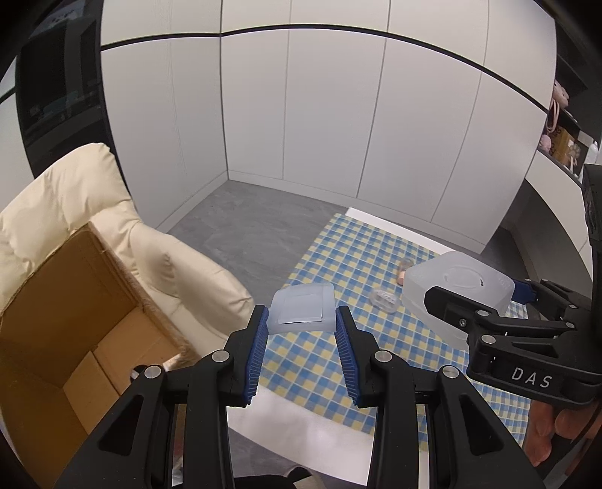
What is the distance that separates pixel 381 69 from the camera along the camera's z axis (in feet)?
2.454

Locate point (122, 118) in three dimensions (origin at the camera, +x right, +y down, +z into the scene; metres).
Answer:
(-0.719, -0.553, 0.604)

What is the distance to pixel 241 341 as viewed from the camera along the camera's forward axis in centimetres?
8.5

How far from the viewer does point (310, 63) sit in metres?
0.836

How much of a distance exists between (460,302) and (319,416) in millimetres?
248

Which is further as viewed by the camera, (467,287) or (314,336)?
(314,336)

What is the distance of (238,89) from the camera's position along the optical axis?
104.5 cm

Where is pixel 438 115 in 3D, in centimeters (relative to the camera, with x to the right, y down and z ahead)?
(65.0, -65.1, 78.8)

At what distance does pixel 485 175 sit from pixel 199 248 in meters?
1.527

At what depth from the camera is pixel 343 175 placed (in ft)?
4.015

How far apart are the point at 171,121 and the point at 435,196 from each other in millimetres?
1429

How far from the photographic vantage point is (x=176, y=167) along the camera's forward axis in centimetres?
103.8

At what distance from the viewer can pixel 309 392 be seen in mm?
278

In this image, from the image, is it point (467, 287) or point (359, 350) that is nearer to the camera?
point (359, 350)

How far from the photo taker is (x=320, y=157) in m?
1.199

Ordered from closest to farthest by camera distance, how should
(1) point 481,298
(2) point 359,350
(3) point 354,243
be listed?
(2) point 359,350 → (1) point 481,298 → (3) point 354,243

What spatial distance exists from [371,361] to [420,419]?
0.307 m
